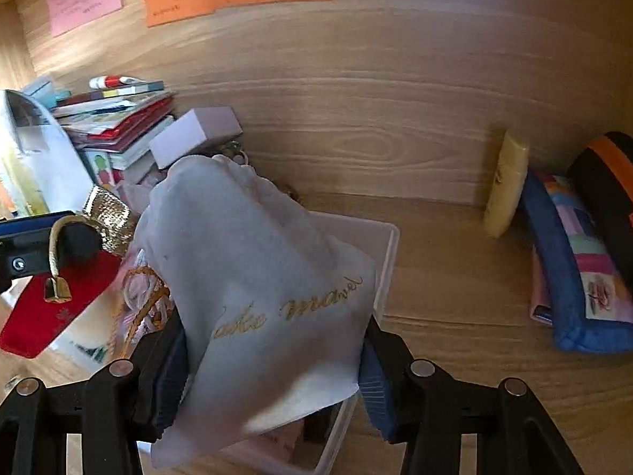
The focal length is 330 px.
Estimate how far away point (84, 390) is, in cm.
6.3
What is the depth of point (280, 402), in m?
0.082
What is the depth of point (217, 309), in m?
0.090
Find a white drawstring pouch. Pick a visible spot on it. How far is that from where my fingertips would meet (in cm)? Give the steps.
Where the fingertips would meet: at (272, 313), depth: about 12.9 cm
White drawstring pouch: at (272, 298), depth: about 8.6 cm
Forward = object depth - fingertip depth = 8.6 - 12.9 = -4.3 cm
Right of the fingertips: about 0.0 cm
Down from the fingertips: about -1.6 cm
Straight-line distance = sqrt(forward^2 + right^2 + down^2) = sqrt((-4.3)^2 + 0.0^2 + (-1.6)^2) = 4.6 cm
